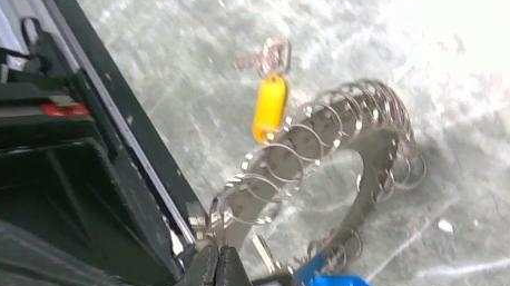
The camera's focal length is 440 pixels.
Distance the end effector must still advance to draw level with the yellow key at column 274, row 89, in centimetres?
~17.6 cm

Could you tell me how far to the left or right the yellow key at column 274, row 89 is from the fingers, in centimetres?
right 3.2 cm

